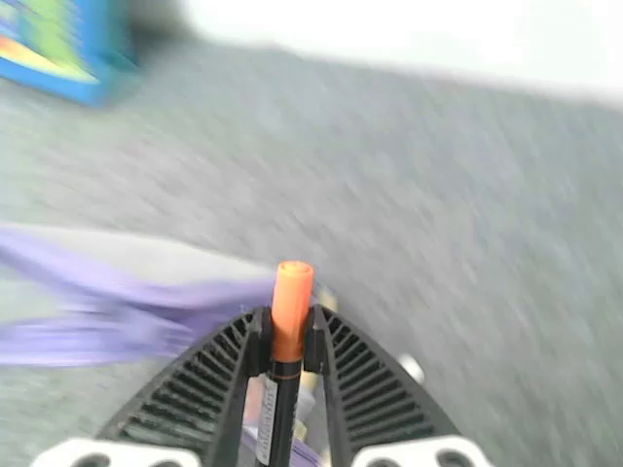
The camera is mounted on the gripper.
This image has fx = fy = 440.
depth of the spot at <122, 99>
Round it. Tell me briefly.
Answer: 47 cm from the camera.
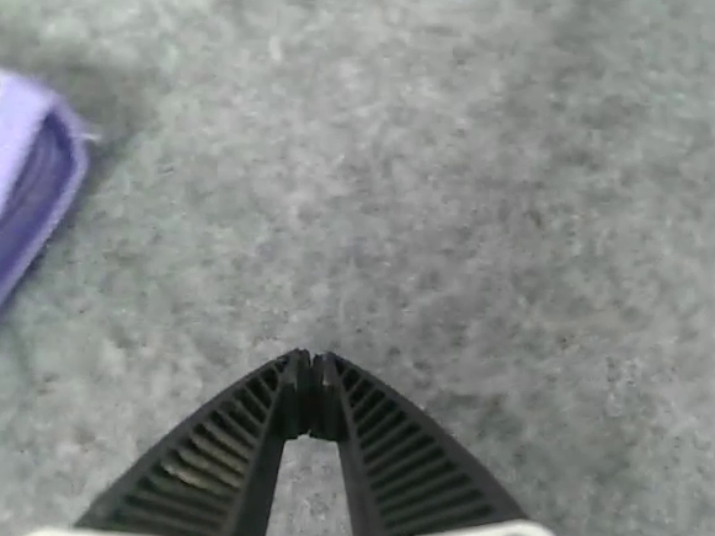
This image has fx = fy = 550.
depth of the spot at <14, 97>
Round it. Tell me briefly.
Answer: 12 cm from the camera.
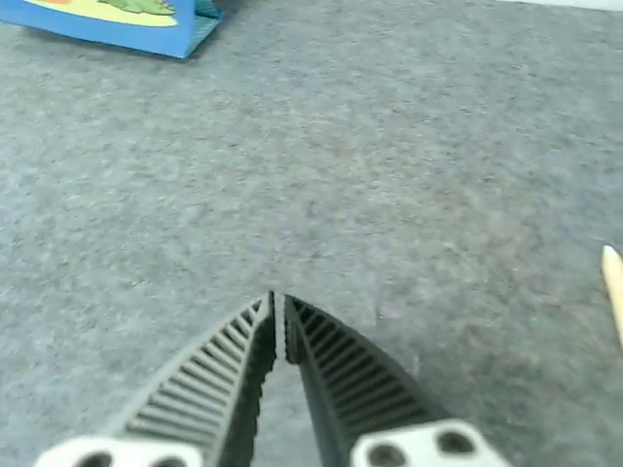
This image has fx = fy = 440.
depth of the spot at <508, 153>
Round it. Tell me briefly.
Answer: 29 cm from the camera.
